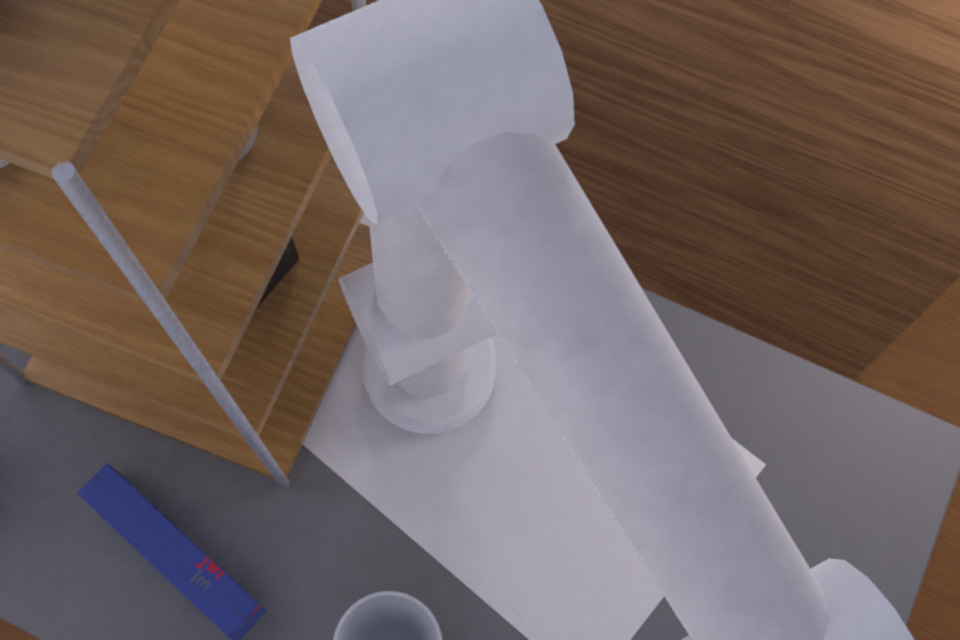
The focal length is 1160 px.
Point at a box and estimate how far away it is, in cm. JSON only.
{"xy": [172, 552], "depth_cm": 100.1}
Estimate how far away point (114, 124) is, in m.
0.67
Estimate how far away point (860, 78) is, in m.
1.23
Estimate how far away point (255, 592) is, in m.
1.03
